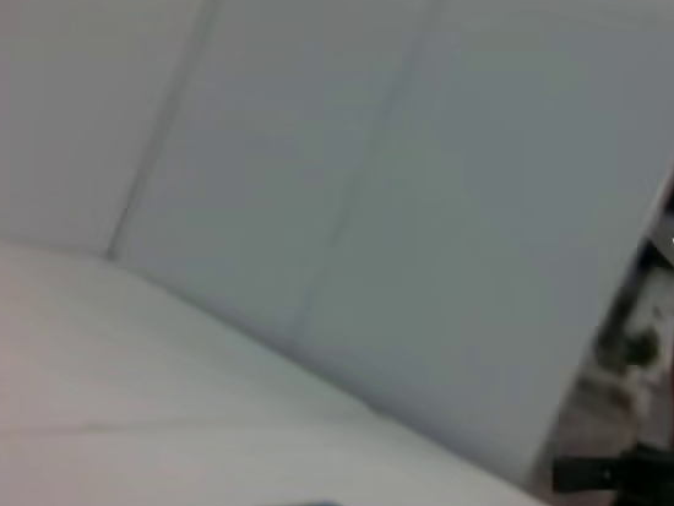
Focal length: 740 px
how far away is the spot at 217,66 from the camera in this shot Roughly 48 in
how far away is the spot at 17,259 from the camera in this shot Roughly 41 in
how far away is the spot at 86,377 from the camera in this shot Roughly 27 in
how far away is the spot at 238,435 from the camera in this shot Roughly 27 in
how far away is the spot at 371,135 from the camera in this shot Roughly 42 in
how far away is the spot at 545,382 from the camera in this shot Roughly 35 in
